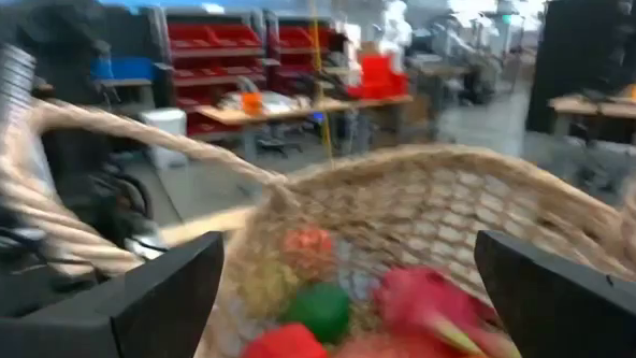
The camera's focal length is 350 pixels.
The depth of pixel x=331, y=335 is 35.2 cm.
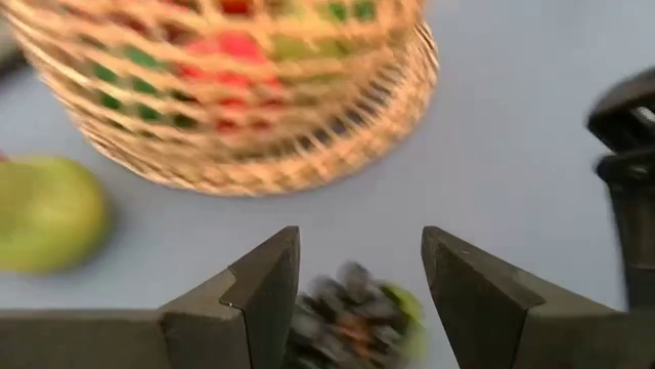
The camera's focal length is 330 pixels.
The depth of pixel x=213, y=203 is 26.8 cm.
